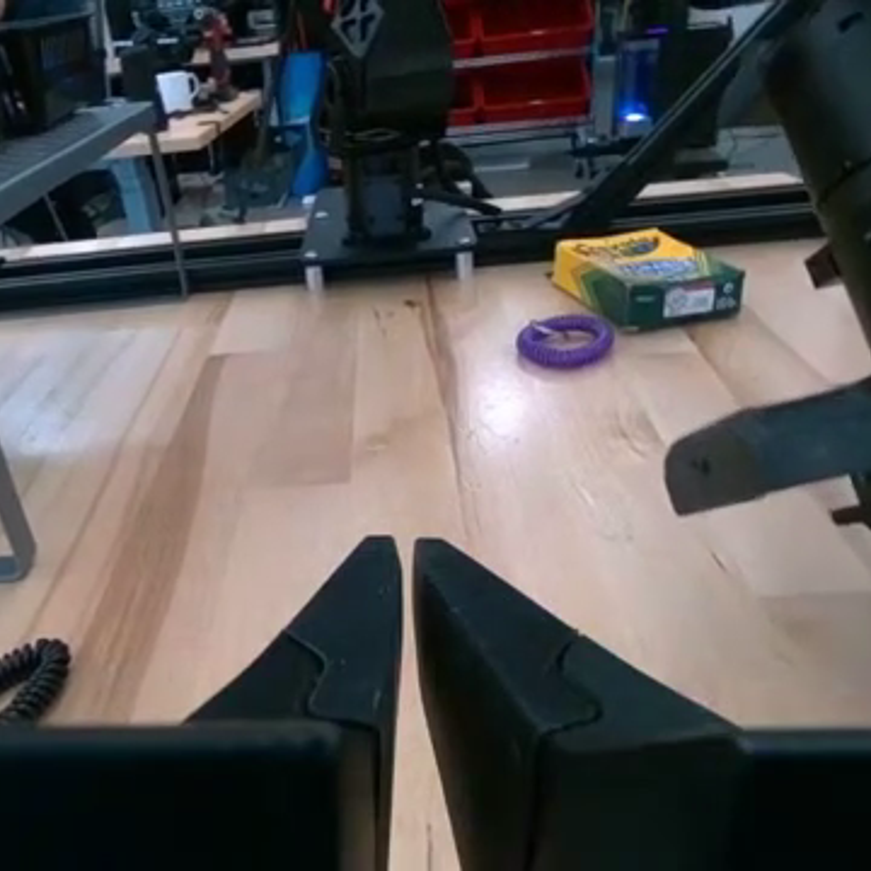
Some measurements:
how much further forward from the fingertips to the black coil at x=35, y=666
Roughly 12.2 centimetres.
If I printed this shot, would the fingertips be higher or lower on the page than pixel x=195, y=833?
The fingertips are higher in the shot.
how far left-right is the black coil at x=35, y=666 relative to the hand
11.1 centimetres left, roughly.
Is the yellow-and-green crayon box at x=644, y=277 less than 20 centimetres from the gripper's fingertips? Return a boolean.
False
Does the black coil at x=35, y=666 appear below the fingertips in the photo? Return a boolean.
True.
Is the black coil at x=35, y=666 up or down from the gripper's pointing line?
Shift down.
